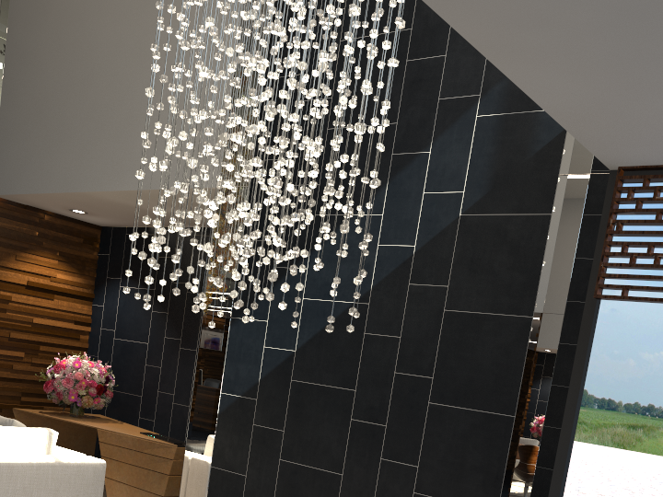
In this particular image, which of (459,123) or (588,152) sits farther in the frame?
(459,123)

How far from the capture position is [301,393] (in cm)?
537

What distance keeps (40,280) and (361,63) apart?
183 inches

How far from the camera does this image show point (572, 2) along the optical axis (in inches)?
110

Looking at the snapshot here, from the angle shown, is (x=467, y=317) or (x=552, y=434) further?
(x=467, y=317)

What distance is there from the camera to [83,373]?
25.8ft

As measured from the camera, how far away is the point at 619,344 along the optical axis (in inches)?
164

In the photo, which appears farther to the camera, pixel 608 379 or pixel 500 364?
pixel 500 364

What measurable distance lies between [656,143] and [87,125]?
5.04m

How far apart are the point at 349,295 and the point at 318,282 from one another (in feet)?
0.95

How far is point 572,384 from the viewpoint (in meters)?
4.21

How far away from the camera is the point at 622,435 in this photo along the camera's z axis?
13.2 feet

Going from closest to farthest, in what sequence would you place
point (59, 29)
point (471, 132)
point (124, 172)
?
1. point (471, 132)
2. point (124, 172)
3. point (59, 29)

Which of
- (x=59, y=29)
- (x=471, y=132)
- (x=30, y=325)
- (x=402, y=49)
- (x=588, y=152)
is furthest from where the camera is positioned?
(x=30, y=325)

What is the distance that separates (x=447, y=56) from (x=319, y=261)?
4.85ft

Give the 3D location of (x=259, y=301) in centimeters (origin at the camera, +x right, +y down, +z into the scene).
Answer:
(-51, 37, 577)

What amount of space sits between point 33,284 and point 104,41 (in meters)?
2.60

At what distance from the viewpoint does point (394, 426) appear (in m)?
4.87

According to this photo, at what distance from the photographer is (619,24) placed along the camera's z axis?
2876 mm

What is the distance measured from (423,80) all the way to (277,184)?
183cm

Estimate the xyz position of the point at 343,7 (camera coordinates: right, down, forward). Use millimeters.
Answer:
(70, -1505, 5828)

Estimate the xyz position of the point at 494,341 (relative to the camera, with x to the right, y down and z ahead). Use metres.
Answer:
(0.94, 0.52, 4.60)

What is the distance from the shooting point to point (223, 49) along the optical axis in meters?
4.48
